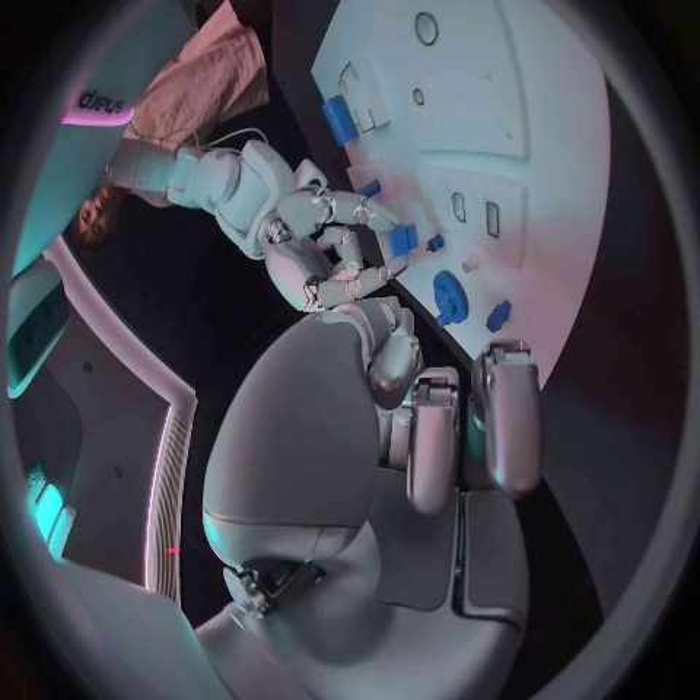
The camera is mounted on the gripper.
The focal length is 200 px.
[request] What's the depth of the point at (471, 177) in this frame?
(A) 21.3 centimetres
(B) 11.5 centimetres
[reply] B
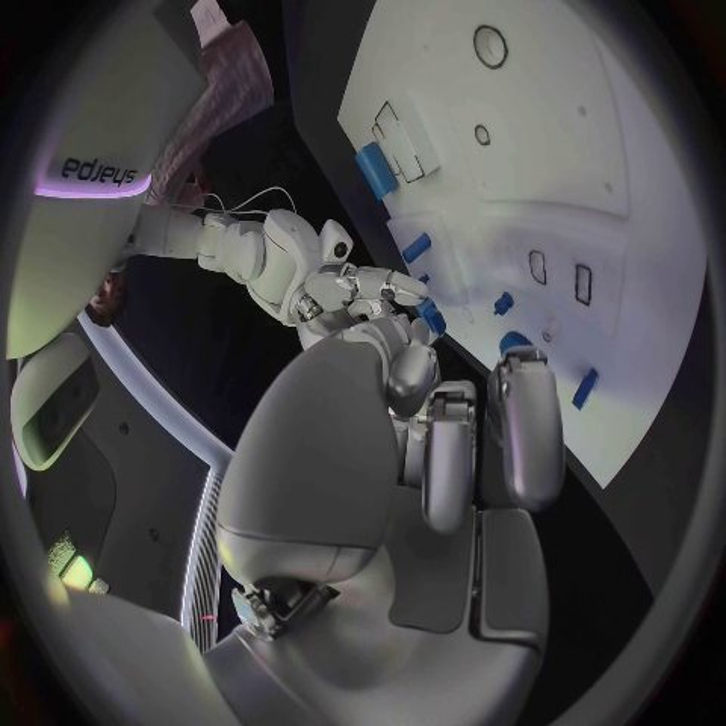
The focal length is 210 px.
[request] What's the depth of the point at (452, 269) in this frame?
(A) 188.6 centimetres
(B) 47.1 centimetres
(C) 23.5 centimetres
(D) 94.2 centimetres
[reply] C
